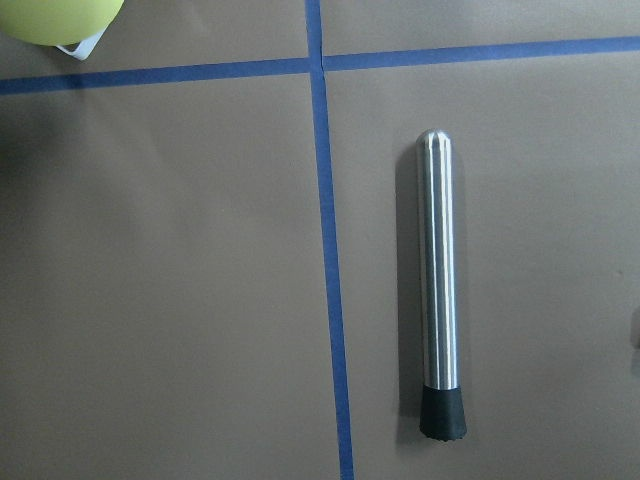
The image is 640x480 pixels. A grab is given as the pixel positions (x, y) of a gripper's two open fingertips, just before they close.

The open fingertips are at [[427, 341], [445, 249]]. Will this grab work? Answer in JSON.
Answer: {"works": false, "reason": "too_narrow"}

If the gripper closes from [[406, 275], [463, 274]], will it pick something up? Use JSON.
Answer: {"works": true}

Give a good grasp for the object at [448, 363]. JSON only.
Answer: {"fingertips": [[404, 285], [467, 283]]}

